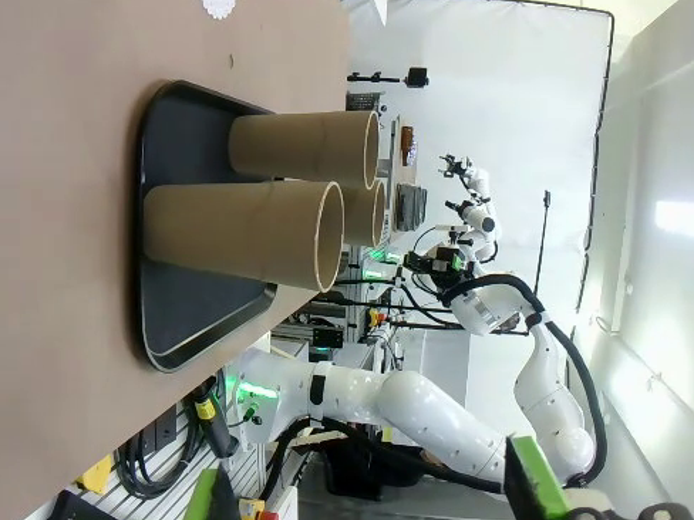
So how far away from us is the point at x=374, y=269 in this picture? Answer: 2.573m
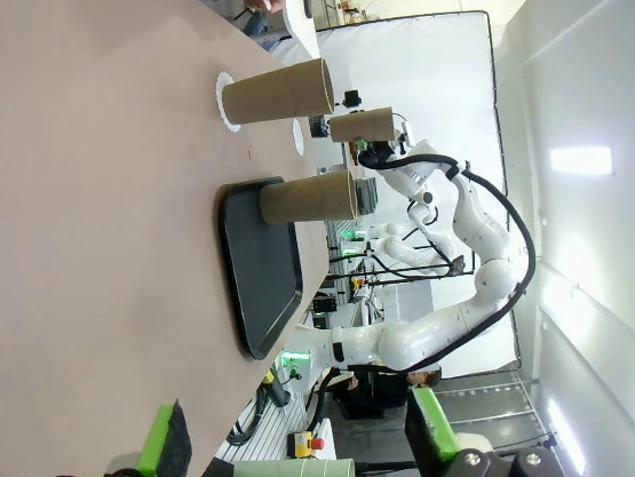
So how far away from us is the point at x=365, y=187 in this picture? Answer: 2.728m
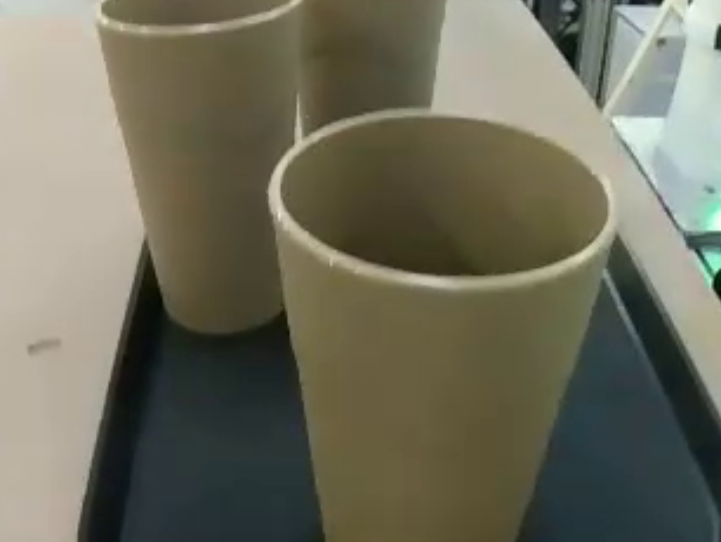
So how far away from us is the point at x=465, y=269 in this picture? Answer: 0.263m
